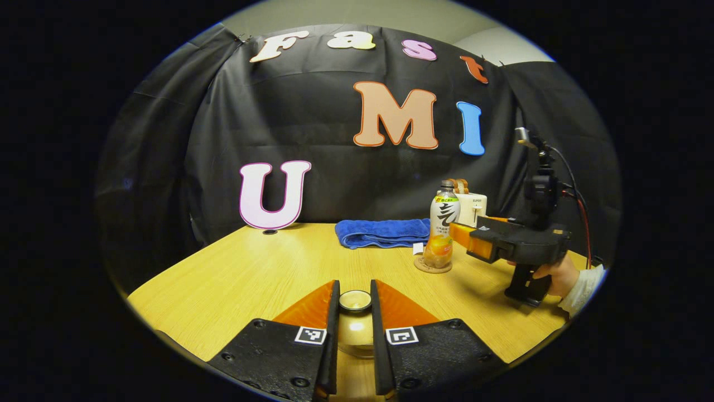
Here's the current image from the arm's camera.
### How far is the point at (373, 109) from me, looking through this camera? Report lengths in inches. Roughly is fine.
23 in.

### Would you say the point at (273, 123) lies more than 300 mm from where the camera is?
Yes.

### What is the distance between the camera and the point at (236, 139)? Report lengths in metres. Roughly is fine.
0.60 m.

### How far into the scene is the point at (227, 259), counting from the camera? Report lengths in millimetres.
342 mm.

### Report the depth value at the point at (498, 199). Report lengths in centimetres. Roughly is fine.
71 cm.

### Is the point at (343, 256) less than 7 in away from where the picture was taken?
No.

